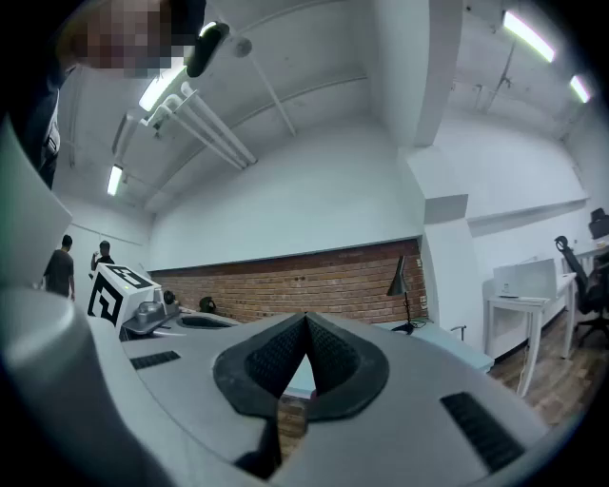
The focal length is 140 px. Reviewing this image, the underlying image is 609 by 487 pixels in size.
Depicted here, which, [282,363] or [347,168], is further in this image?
[347,168]

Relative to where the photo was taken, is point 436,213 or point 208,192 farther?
point 208,192

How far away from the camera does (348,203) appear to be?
1.25 meters

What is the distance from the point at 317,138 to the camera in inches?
62.81

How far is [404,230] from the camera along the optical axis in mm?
1039

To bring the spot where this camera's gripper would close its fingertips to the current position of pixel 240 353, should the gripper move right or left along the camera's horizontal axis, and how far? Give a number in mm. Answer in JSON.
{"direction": "left", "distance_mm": 20}

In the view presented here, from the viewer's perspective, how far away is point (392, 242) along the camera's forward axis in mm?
1171

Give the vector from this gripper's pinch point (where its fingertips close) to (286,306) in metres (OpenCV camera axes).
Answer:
(-0.184, 0.603, 1.233)

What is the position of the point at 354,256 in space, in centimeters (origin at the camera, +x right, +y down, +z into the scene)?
(43.5, 14.4, 125.5)

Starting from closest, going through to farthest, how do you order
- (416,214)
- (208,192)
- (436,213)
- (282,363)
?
(282,363), (436,213), (416,214), (208,192)

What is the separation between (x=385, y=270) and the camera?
3.725 feet

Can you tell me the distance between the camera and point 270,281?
146.5 centimetres

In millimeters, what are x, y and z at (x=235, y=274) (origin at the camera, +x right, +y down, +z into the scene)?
(-869, 419, 1640)

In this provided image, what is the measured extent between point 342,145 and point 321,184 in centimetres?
58.4

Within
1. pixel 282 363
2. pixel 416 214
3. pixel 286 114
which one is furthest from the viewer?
pixel 286 114

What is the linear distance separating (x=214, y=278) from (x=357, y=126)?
8.959 ft

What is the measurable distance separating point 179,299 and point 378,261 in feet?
10.23

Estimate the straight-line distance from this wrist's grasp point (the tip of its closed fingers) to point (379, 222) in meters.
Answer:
1.21

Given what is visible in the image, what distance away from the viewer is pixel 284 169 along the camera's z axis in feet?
5.29

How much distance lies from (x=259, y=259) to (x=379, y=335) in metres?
1.47

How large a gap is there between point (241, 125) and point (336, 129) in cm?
129.3

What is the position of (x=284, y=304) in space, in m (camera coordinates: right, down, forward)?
(-0.211, 0.642, 1.351)

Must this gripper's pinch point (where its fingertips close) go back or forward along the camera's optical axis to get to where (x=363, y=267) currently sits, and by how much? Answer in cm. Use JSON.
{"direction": "forward", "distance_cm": 109.6}

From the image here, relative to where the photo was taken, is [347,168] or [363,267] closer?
[363,267]

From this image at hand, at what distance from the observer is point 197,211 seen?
205.7 cm

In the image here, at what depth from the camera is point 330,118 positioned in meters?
1.63

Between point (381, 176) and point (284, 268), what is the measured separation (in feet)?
4.33
